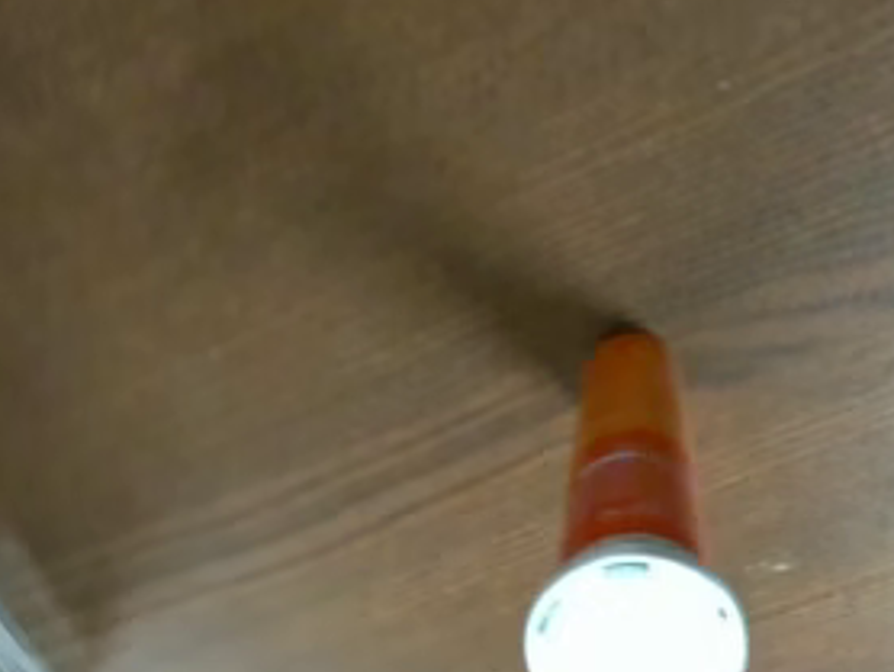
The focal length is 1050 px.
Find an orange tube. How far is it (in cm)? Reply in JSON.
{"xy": [631, 464], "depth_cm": 19.6}
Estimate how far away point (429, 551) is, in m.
0.315
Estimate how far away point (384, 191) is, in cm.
27.4
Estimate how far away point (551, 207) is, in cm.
27.2
